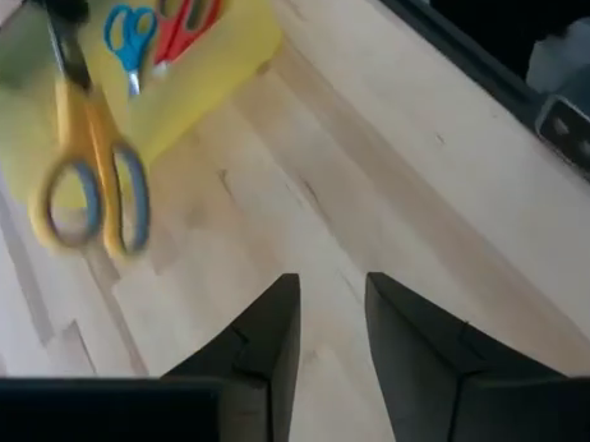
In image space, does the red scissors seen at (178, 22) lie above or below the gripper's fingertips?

The red scissors seen at (178, 22) appears above the gripper's fingertips in the image.

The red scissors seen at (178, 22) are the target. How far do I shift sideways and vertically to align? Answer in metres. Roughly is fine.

Adjust 0.12 m left and 0.09 m up.

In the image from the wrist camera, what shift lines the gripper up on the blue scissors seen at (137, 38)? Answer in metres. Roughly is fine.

0.17 m left and 0.08 m up, roughly.

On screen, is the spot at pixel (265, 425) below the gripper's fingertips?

Yes.

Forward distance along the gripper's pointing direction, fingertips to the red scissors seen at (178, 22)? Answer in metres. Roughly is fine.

0.33 m in the pointing direction.

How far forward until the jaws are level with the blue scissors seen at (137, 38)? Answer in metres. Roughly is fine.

0.34 m ahead.

